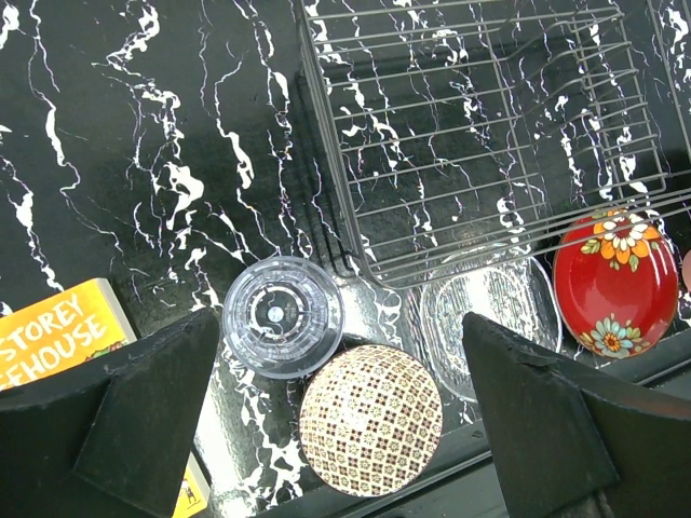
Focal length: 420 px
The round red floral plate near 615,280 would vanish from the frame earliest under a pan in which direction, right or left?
left
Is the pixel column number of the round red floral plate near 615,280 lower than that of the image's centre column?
no
